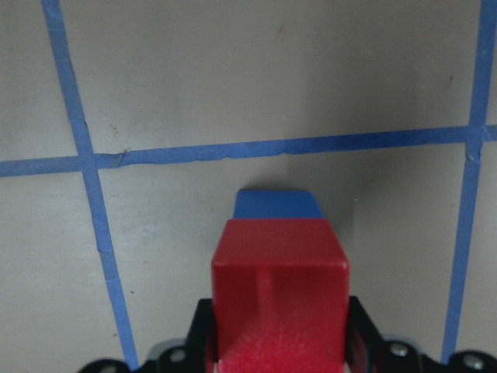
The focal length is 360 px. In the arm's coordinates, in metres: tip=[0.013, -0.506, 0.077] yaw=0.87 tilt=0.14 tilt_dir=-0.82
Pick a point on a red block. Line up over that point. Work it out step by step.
Red block: pixel (279, 295)
Where the gripper would land: (276, 316)
Gap right in the image ≈ 0.000 m
Gap up in the image ≈ 0.020 m
Image right, in the arm's axes = (cos(yaw), sin(yaw)) = (cos(0.87), sin(0.87)) = (0.645, 0.764)
Image up, in the arm's axes = (-sin(yaw), cos(yaw)) = (-0.764, 0.645)
Move = gap right × image right + gap up × image up = 0.000 × (0.645, 0.764) + 0.020 × (-0.764, 0.645) = (-0.015, 0.013) m
New position = tip + move = (0.013, -0.506) + (-0.015, 0.013) = (-0.002, -0.493) m
Length of the move = √((-0.015)² + 0.013²) = 0.01985 m
Lined up to begin with (within 0.02 m)? 0.01985 < 0.02, so yes
